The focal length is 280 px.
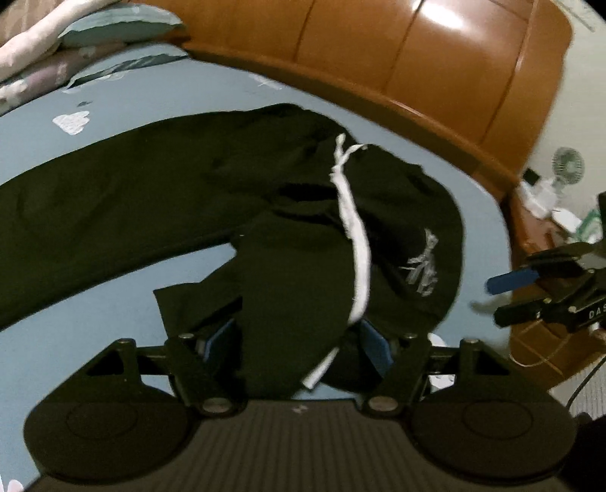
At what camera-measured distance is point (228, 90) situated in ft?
1.811

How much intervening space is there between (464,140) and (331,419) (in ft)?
2.127

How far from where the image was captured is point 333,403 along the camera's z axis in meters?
0.065

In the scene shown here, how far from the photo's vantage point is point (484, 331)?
0.262 m

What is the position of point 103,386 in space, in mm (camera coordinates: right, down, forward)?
(-56, 36, 60)

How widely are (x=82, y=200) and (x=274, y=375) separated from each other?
25.4 centimetres

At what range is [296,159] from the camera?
0.350 metres

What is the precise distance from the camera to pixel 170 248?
0.732ft

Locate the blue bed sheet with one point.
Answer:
(83, 333)

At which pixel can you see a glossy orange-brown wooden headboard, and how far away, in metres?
(416, 64), 0.493 metres

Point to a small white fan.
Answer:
[566,166]

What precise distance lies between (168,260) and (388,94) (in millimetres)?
602

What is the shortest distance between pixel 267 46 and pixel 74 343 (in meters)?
0.812

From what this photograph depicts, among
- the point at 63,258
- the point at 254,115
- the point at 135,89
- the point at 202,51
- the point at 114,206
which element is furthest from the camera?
the point at 202,51

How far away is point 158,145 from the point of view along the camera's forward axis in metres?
0.312

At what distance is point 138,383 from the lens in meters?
0.065

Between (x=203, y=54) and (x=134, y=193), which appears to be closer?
(x=134, y=193)

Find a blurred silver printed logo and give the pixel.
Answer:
(422, 271)

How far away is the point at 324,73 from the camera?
0.603 m

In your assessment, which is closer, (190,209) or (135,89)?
(190,209)

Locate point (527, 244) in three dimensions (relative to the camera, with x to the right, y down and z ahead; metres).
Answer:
(0.408, -0.025, 0.396)
